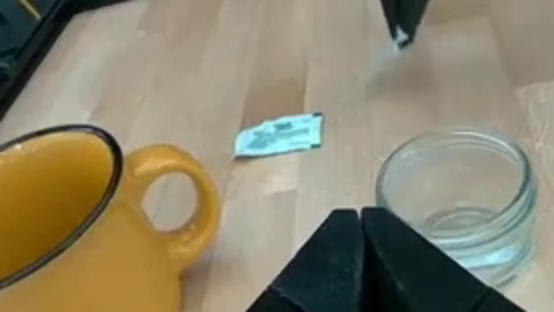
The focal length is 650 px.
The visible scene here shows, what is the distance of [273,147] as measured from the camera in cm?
44.6

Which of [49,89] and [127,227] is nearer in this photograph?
[127,227]

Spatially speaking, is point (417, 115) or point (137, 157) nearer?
point (137, 157)

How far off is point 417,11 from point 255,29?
0.718 feet

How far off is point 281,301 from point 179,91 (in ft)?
1.608

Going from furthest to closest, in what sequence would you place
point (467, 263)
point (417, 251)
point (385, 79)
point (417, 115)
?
point (385, 79) > point (417, 115) > point (467, 263) > point (417, 251)

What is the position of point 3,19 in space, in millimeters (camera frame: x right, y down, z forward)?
(-1404, -706, 3347)

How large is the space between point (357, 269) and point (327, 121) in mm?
376

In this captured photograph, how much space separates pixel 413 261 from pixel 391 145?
0.333 m

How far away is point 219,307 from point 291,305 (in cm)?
29.0

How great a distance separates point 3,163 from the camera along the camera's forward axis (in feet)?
1.133

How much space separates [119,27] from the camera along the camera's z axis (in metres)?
0.701

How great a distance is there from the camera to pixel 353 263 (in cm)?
8.3

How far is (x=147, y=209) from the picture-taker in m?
0.439

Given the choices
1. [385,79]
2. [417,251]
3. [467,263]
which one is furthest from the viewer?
[385,79]

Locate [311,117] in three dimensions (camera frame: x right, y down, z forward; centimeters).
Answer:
(2.5, -2.8, 46.1)

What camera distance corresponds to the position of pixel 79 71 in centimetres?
64.7

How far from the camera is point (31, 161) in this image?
347 mm

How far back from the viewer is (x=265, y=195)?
412mm

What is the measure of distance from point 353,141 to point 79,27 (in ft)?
1.432

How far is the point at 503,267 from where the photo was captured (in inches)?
11.78

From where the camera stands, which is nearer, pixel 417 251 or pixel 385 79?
pixel 417 251

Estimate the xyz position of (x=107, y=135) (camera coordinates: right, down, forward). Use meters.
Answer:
(-0.086, -0.011, 0.332)
